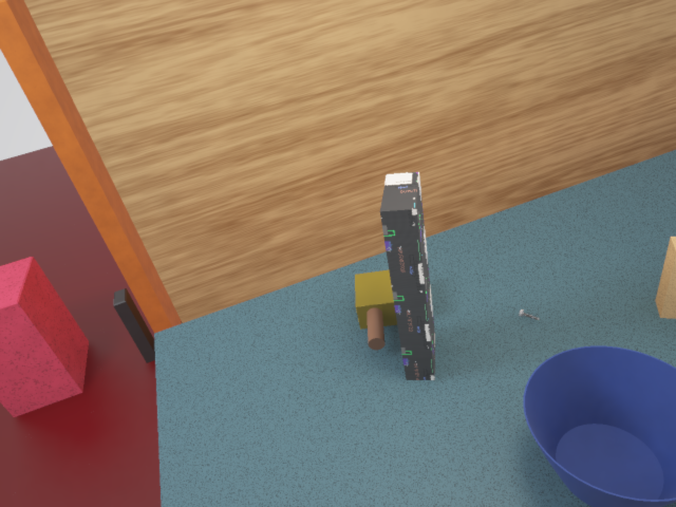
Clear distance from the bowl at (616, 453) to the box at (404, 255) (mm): 118
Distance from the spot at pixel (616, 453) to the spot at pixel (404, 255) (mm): 287
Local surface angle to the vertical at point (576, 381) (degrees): 21
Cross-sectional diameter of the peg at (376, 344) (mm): 21
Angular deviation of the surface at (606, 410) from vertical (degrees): 22
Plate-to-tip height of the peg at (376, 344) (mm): 57
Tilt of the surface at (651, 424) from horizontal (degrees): 68
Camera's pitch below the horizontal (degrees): 35
